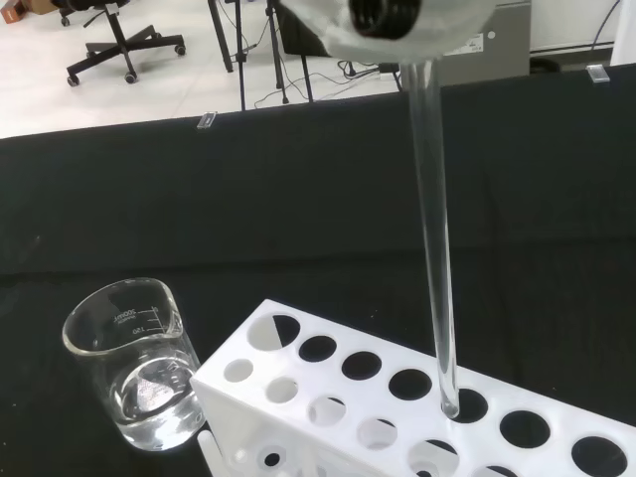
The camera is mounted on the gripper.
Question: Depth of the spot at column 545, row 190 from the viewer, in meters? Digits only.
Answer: 0.574

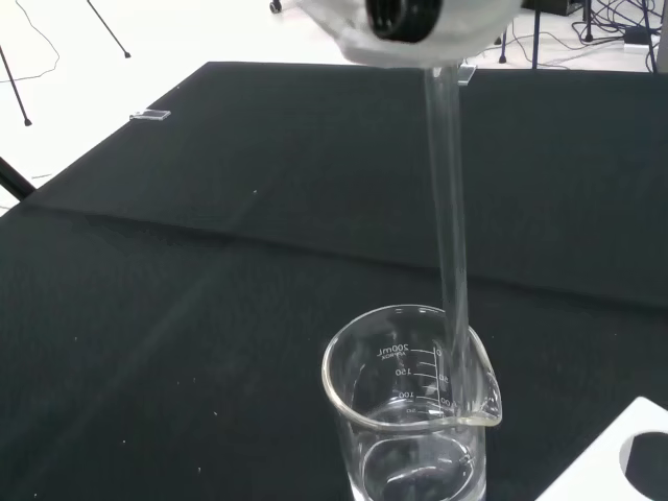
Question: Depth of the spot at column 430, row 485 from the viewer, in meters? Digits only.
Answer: 0.281

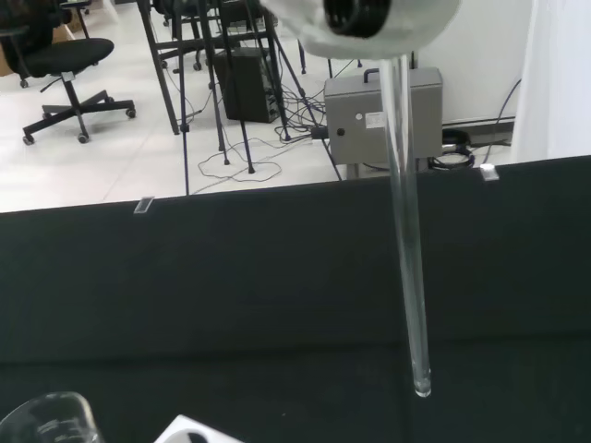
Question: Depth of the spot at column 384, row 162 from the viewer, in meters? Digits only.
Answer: 2.363

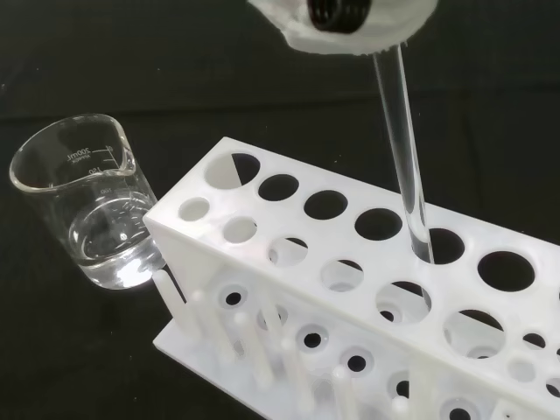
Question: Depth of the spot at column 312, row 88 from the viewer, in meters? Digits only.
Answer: 0.480

